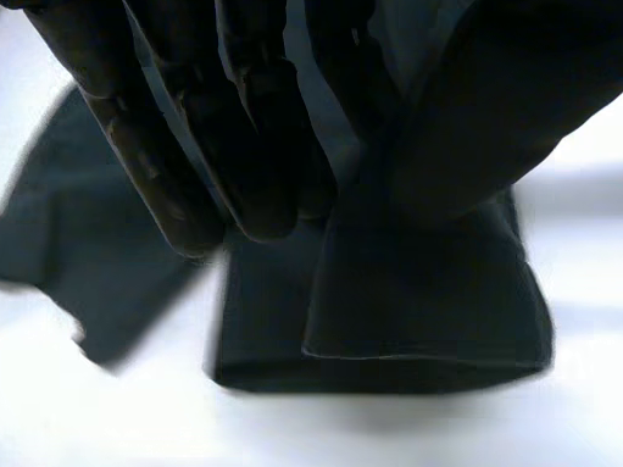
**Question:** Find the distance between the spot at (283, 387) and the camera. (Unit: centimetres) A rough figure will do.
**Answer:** 28

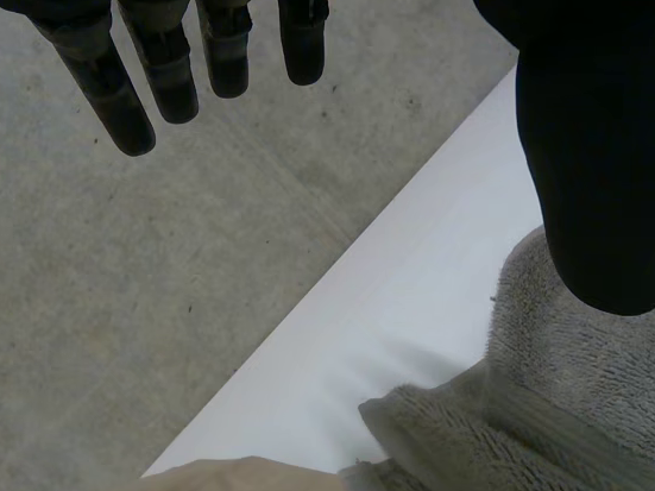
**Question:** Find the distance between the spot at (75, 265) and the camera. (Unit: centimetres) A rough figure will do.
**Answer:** 54

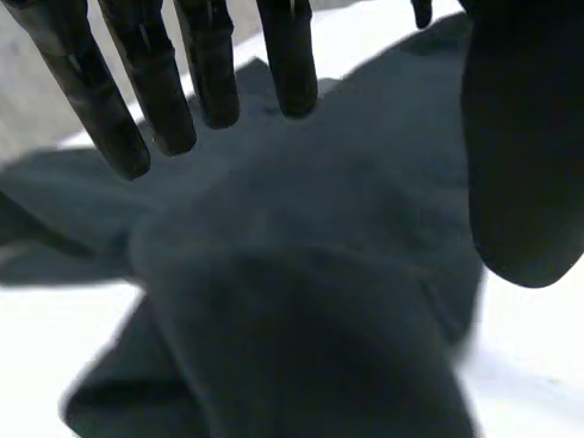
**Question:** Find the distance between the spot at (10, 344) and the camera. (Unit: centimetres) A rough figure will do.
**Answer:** 33

